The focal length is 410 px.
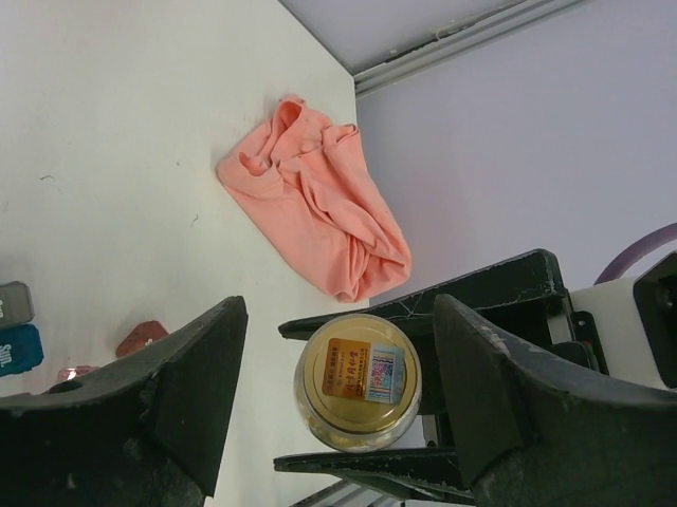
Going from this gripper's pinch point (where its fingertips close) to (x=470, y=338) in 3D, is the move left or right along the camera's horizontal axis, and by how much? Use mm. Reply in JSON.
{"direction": "right", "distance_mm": 35}

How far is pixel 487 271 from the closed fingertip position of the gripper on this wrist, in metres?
0.071

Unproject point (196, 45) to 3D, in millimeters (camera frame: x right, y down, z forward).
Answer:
(-169, -236, 465)

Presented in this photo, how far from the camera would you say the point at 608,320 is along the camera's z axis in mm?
163

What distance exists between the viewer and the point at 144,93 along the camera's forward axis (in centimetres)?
39.6

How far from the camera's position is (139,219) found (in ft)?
1.207

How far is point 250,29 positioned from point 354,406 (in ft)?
1.838

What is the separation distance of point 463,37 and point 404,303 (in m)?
0.726

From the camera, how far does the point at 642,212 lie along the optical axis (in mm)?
575

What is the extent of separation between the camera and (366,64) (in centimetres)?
84.6

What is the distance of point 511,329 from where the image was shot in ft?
0.603

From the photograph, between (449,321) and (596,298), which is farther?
(596,298)

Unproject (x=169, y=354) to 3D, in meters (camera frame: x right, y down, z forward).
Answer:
(-0.039, 0.023, 0.092)

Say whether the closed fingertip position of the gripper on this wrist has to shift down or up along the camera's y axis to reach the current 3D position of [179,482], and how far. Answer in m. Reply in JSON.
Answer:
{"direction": "down", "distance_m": 0.031}

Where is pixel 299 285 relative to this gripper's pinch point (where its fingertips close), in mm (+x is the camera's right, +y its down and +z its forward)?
(-58, 25, 402)

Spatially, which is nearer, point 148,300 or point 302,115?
point 148,300

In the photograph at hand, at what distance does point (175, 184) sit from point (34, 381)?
0.679 ft

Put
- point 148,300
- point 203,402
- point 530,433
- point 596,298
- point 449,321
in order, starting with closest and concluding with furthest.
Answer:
point 530,433 < point 203,402 < point 449,321 < point 596,298 < point 148,300

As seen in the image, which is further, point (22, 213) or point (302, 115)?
point (302, 115)

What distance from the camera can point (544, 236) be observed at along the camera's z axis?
0.638m

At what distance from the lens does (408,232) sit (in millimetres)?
758

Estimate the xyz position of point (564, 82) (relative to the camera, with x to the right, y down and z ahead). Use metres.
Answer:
(0.356, -0.276, 0.664)

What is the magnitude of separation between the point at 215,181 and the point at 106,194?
127 mm

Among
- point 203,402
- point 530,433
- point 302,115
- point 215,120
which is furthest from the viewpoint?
point 302,115

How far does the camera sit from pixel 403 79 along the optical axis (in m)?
0.825
